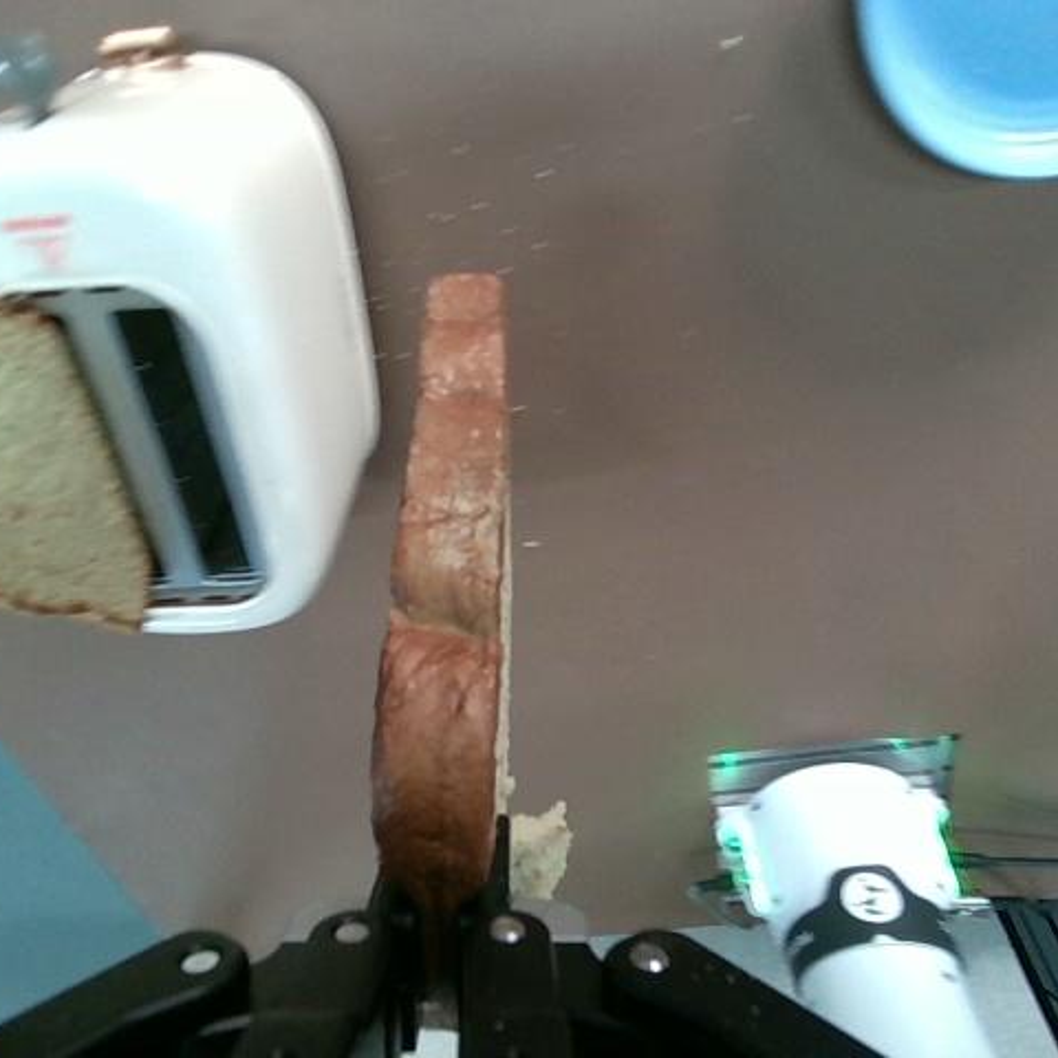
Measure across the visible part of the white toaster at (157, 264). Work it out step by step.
Real size ≈ 19.9 cm
Edges: (48, 108), (340, 525)
Size in the image = √((340 − 48)² + (525 − 108)²) = 509 px
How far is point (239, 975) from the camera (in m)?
0.109
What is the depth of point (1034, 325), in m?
0.471
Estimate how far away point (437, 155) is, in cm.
42.5
